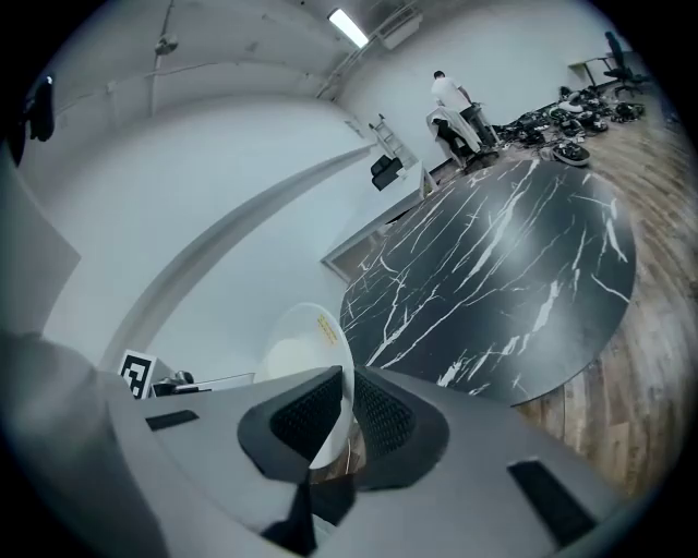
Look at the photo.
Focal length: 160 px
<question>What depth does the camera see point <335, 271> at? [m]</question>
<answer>around 1.52 m</answer>
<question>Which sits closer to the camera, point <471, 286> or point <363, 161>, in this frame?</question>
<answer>point <471, 286></answer>
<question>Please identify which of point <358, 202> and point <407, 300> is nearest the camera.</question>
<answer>point <407, 300></answer>
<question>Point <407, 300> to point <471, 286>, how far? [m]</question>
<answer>around 0.14 m</answer>
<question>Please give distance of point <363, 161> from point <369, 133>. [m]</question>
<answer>around 1.37 m</answer>
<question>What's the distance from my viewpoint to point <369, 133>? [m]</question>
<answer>around 3.14 m</answer>
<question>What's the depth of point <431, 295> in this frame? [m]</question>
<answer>around 0.31 m</answer>
